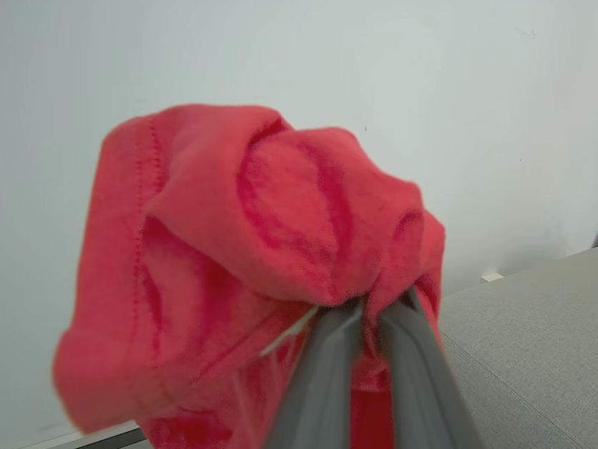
Prompt: What's the camera's distance to the surface at (576, 68) in m? Roughly is fine. Format: JSON
Response: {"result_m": 0.86}

Prompt: Which lies at a shorter distance from the camera: the surface at (597, 9) or the surface at (573, 115)? Format: JSON
Response: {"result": "surface at (597, 9)"}

Prompt: Checking: how far is the surface at (510, 50) from my camera right now in m? Roughly is fine. Format: JSON
Response: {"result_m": 0.74}

Prompt: Determine whether the surface at (550, 96) is located at a distance greater than 0.69 meters from the camera. Format: JSON
Response: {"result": true}

Prompt: Work out how far the surface at (102, 105) is from the camera's viewpoint. [m] Roughly is fine. Format: JSON
Response: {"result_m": 0.48}

